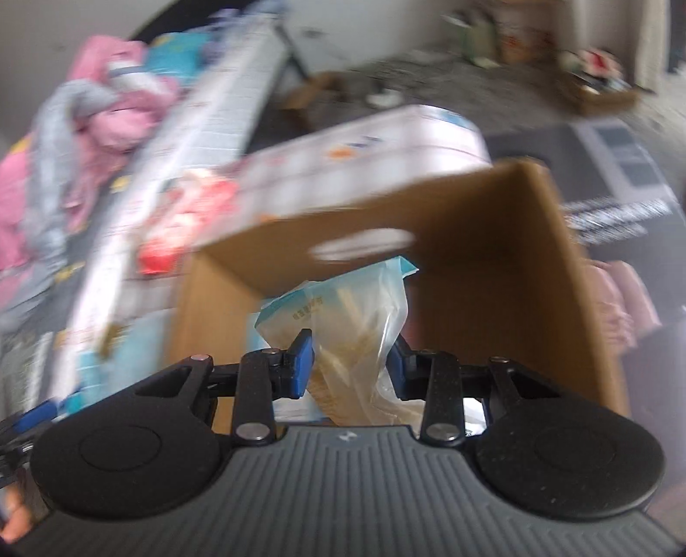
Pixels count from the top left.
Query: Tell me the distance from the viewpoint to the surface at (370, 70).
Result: Its depth is about 147.1 centimetres.
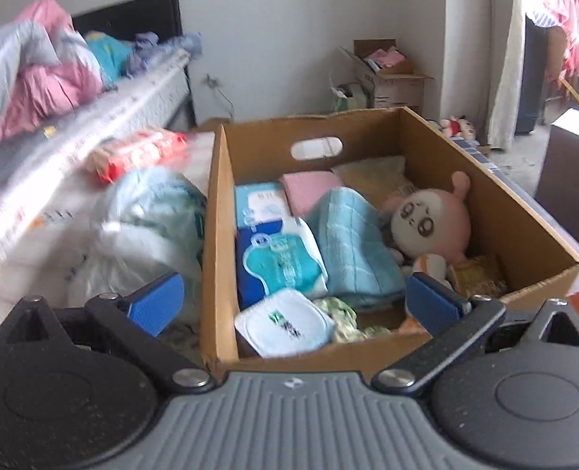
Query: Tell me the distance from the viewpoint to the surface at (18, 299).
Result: Its depth is about 37.6 centimetres.
